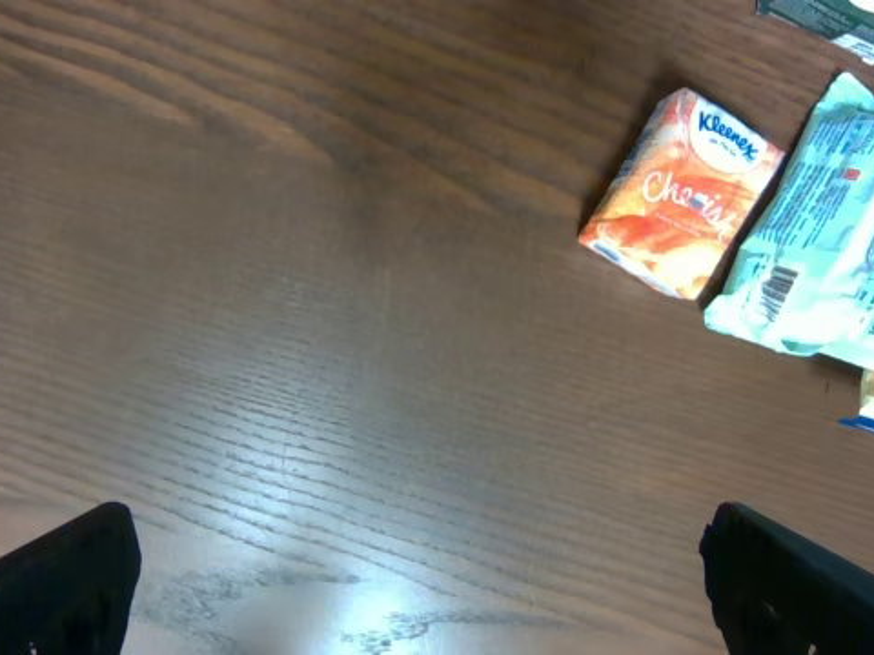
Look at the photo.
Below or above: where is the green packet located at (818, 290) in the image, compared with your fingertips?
Above
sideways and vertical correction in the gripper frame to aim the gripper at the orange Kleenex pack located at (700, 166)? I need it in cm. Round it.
Right by 12 centimetres; up by 3 centimetres
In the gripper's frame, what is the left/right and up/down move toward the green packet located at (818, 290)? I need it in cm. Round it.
Right by 17 centimetres; down by 2 centimetres
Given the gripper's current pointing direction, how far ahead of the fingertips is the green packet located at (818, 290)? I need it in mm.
156 millimetres
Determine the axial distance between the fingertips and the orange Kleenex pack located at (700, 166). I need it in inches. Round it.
7 inches
